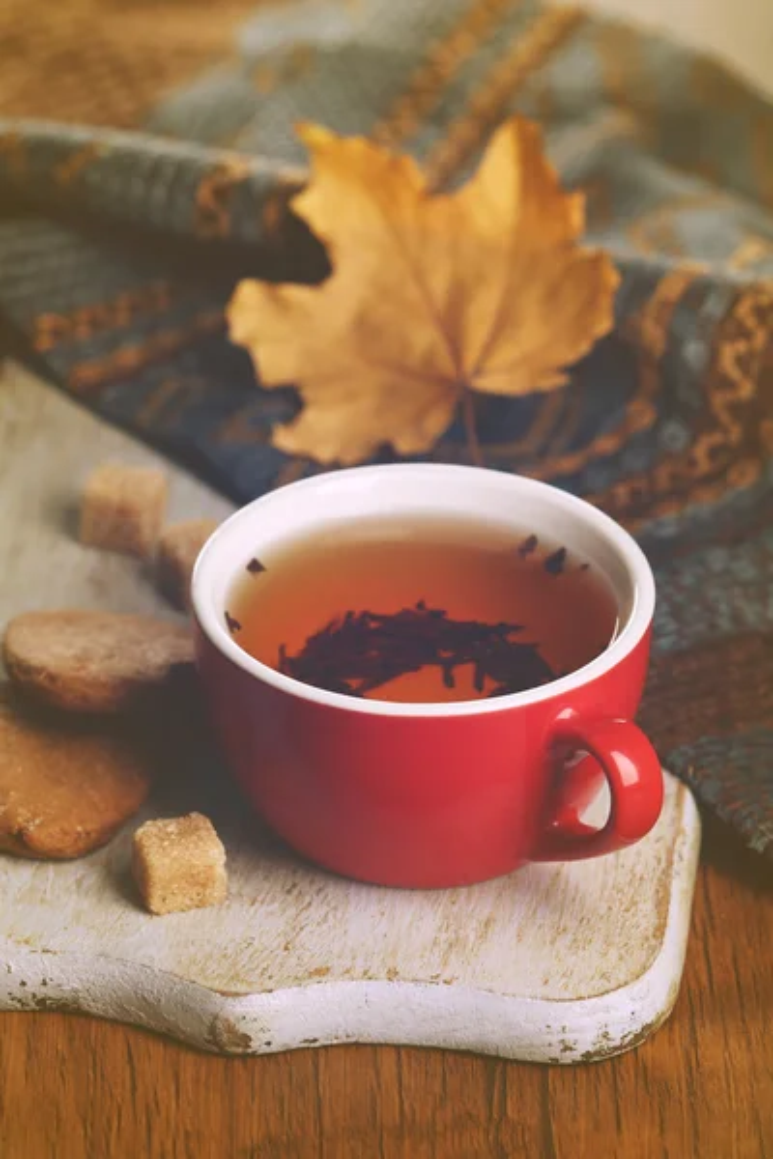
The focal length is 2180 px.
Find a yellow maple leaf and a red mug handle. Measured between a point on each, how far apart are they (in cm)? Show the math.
Yellow maple leaf: pixel (426, 296), depth ≈ 57.9 cm
Red mug handle: pixel (586, 781), depth ≈ 43.0 cm
Offset in the image plane ≈ 11.9 cm
Depth offset = 57.9 − 43.0 = 14.9 cm
Distance = √(offset in the image plane² + depth offset²) = √(11.9² + 14.9²) = 19.1 cm
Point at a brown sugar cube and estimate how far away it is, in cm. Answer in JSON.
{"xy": [180, 864], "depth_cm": 43.6}
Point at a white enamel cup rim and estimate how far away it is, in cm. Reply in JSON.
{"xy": [416, 483], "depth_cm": 49.4}
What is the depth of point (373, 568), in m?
0.481
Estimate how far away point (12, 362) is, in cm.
65.0
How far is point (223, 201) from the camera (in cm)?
62.3
